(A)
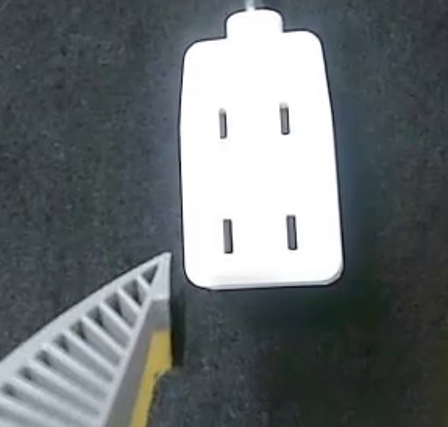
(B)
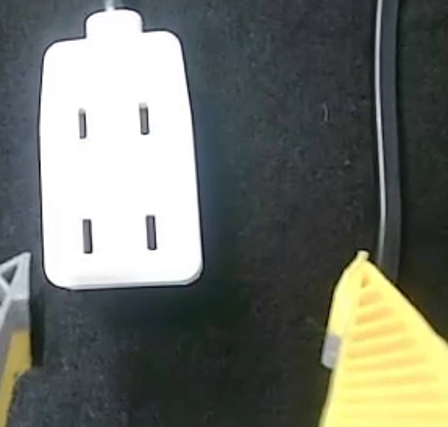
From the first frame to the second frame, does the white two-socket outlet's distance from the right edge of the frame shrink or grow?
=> grow
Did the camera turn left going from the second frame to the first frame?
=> yes
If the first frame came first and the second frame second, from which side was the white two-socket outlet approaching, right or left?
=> right
